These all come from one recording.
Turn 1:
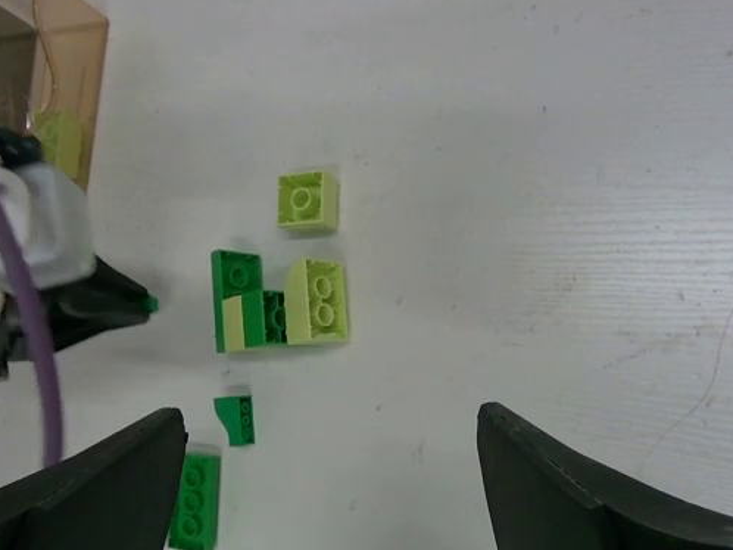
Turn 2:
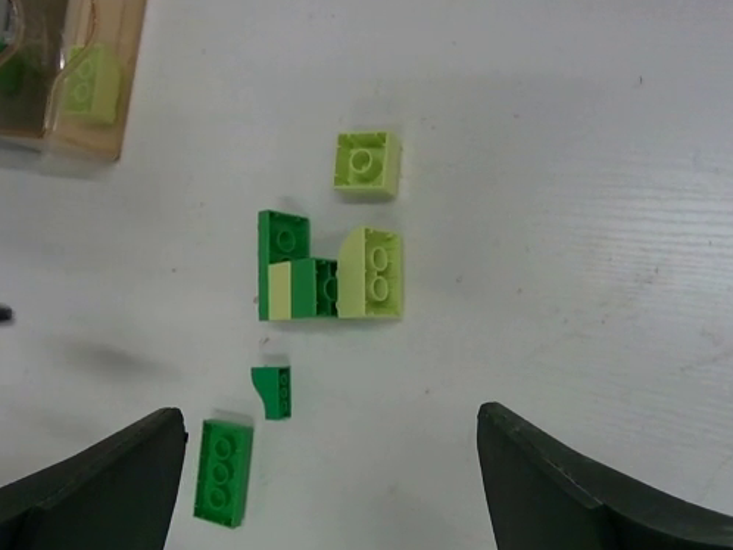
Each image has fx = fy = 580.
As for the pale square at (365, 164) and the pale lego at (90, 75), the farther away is the pale lego.
